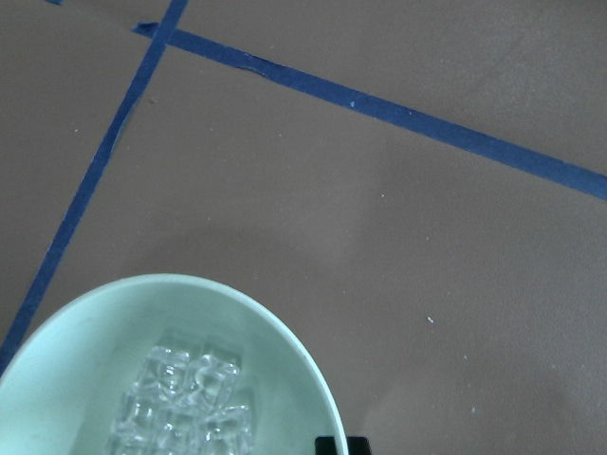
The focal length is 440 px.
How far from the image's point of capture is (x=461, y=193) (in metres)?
0.199

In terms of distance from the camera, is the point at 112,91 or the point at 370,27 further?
the point at 112,91

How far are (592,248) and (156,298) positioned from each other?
7.22 inches

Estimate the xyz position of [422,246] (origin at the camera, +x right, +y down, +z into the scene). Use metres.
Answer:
(0.053, 0.009, 0.199)

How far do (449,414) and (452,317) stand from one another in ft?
0.135

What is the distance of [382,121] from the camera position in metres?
0.210

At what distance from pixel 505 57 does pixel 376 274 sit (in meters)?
0.118

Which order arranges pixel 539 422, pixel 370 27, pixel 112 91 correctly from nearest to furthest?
pixel 539 422, pixel 370 27, pixel 112 91

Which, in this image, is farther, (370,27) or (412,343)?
(370,27)

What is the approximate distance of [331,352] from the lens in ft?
0.653

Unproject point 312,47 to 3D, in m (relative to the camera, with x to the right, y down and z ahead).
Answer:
(0.004, -0.090, 0.222)

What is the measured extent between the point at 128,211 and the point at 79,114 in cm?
6.5

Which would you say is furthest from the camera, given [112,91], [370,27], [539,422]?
[112,91]

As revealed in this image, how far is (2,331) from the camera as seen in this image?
0.755 ft

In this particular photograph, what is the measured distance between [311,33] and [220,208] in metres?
0.100

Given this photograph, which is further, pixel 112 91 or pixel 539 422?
pixel 112 91

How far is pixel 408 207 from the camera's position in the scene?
20.2cm

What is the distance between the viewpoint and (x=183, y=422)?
0.190 meters

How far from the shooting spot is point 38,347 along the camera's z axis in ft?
0.529

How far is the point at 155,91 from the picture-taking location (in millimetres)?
235

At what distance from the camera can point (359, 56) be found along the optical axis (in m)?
0.217

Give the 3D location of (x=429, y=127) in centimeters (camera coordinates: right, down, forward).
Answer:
(5.8, -4.6, 20.6)

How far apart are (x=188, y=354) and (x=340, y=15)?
7.03 inches
